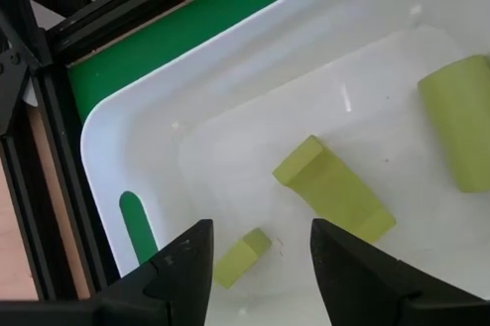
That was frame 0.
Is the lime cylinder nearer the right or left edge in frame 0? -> right
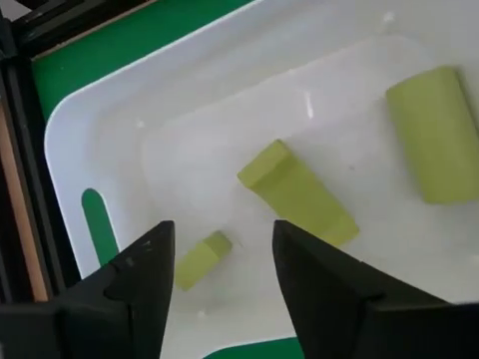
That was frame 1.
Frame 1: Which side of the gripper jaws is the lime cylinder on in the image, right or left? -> right
